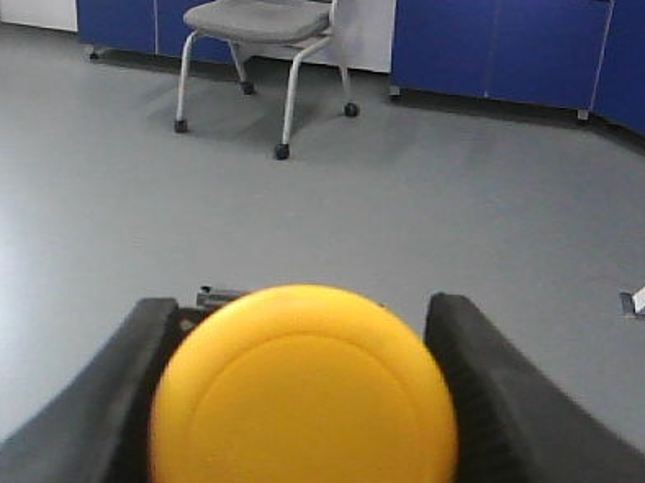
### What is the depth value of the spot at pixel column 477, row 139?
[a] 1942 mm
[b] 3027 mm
[b] 3027 mm

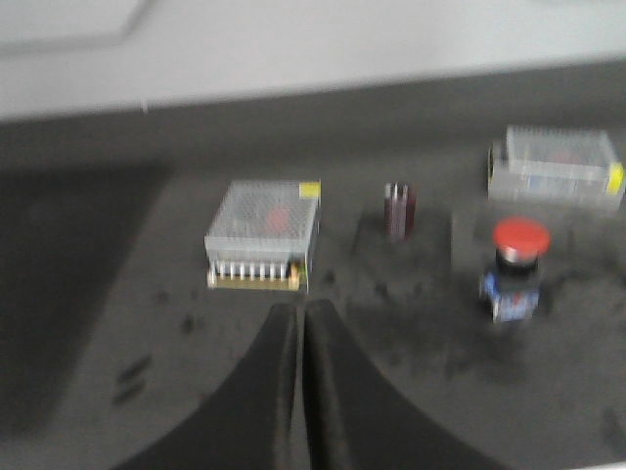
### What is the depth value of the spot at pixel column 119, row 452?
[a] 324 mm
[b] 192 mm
[a] 324 mm

